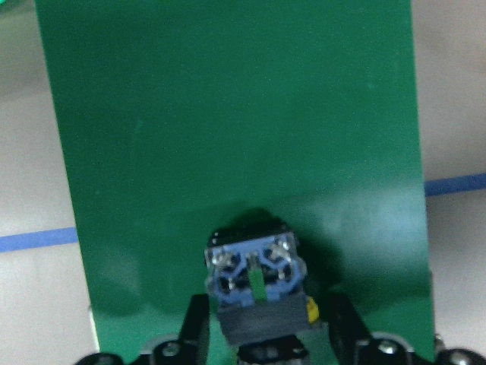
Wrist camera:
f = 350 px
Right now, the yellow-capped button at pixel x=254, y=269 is forty-one millimetres from the gripper tips.
